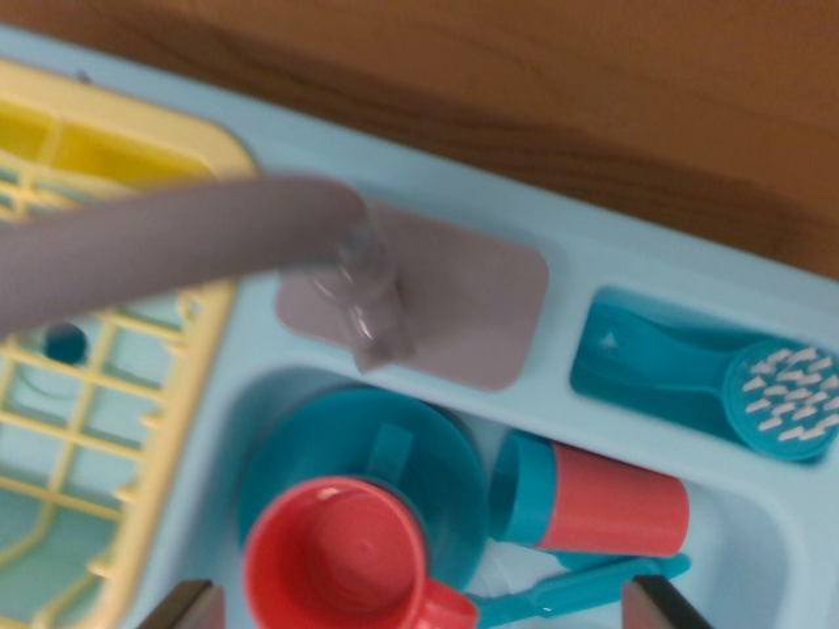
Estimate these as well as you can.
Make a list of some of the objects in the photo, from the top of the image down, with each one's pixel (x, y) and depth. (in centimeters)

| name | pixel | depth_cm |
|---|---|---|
| gray toy faucet | [142, 245] | 11.2 |
| teal plastic utensil | [779, 396] | 26.9 |
| teal plastic bowl | [400, 442] | 28.9 |
| yellow plastic dish rack | [89, 451] | 32.1 |
| red and teal cup | [547, 495] | 29.4 |
| light blue toy sink | [762, 545] | 29.4 |
| red toy mug | [328, 552] | 29.4 |
| teal plastic utensil | [576, 562] | 33.0 |
| teal plastic utensil | [555, 596] | 32.7 |

